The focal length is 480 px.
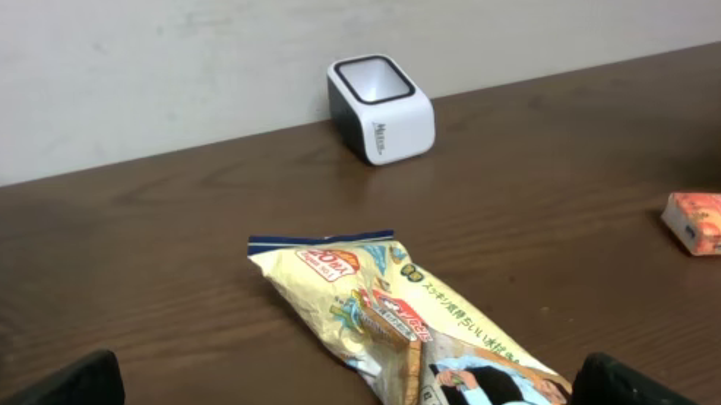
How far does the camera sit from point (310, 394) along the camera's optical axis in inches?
11.02

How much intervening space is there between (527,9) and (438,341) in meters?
0.595

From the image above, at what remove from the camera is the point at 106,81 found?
0.512 m

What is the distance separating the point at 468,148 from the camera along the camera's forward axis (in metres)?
0.552

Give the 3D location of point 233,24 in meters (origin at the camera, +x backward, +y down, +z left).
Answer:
(-0.537, -0.202, 0.145)

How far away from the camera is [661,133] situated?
0.568 metres

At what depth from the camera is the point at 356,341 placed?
0.271 meters

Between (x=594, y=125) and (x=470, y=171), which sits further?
(x=594, y=125)

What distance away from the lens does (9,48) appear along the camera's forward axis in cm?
46.3

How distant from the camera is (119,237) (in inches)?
16.63

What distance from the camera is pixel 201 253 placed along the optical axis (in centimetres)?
40.0

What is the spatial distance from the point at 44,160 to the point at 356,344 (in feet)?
1.493

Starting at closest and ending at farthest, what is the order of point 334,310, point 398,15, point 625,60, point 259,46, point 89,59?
point 334,310, point 89,59, point 259,46, point 398,15, point 625,60

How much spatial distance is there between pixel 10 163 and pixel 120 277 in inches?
10.20

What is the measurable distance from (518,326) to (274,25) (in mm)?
427

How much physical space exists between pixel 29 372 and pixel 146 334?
2.90 inches

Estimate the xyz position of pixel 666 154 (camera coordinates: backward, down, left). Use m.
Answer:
(-0.525, -0.052, -0.332)

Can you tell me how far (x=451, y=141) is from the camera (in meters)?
0.569

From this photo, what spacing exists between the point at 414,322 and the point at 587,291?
0.170 metres

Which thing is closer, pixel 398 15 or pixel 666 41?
pixel 398 15

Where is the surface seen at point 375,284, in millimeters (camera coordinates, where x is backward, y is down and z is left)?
(-290, 50, -9)

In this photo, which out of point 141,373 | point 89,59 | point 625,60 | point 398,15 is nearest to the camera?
point 141,373
